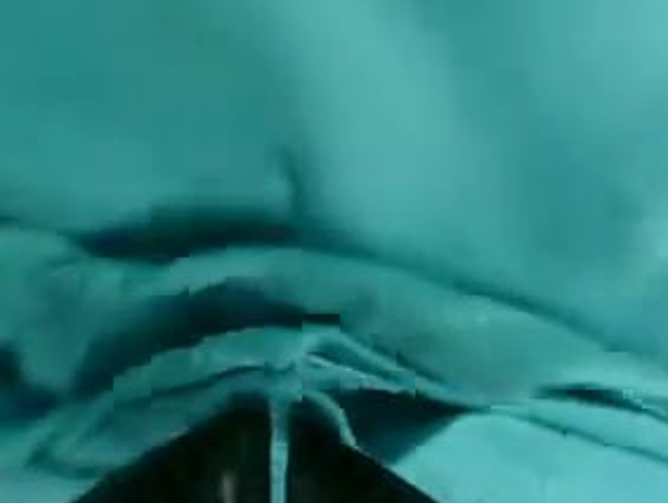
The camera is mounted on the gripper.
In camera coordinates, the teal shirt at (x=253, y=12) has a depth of 0.13 m.
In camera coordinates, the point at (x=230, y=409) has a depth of 0.13 m.
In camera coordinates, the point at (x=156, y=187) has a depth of 0.13 m.
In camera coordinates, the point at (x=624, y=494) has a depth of 0.14 m.
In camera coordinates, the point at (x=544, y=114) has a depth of 0.13 m.
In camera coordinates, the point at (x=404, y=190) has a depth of 0.13 m.
